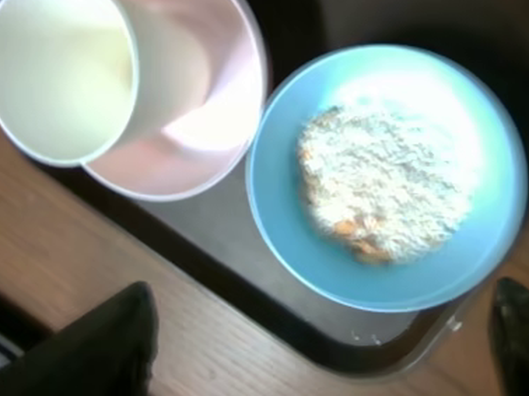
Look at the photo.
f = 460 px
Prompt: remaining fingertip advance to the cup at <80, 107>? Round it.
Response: 5in.

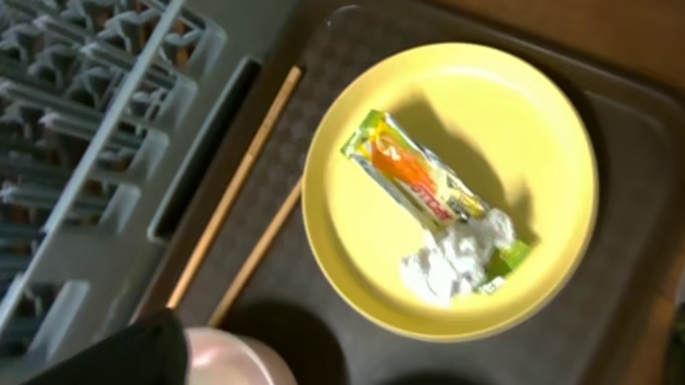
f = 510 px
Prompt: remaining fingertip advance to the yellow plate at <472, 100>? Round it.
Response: 10in.

